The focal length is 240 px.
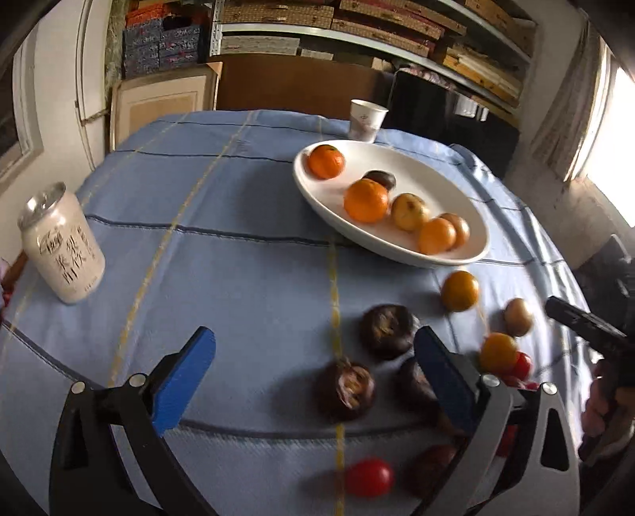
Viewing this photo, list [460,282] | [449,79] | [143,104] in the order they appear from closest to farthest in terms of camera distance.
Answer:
[460,282]
[143,104]
[449,79]

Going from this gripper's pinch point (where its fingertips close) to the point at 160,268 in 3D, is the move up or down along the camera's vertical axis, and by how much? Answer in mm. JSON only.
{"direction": "up", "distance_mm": 29}

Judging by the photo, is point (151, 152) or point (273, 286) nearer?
point (273, 286)

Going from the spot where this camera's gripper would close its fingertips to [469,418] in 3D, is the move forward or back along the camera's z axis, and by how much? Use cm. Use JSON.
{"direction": "back", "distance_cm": 7.6}

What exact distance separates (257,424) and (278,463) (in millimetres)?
28

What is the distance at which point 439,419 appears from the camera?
129mm

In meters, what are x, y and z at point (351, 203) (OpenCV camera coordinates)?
(0.036, -0.057, 0.232)

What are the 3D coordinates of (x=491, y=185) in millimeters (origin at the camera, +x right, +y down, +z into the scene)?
(439, -190, 464)

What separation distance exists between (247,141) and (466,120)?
4.307ft

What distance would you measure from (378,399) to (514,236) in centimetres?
38.0

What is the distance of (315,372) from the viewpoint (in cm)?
15.0

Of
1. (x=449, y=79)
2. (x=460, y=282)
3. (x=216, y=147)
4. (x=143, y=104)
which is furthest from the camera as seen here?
(x=449, y=79)

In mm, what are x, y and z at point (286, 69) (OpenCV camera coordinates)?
(-134, -940, 914)

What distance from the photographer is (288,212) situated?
253 millimetres

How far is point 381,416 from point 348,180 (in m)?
0.276

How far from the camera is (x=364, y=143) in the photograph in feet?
1.142

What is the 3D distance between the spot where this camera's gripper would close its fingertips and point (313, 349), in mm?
40

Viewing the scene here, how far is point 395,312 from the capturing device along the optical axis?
0.545ft

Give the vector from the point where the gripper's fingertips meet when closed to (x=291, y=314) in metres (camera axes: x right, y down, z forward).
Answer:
(-0.016, 0.004, 0.046)

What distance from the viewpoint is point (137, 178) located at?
25.3cm

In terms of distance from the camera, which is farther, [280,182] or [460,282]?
[280,182]

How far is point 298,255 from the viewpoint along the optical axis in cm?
21.5

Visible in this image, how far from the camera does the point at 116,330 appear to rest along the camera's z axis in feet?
0.442

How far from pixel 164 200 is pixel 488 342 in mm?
356

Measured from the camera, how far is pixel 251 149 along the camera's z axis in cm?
34.7

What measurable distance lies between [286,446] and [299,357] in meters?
0.061

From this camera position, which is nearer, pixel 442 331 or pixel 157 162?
pixel 442 331
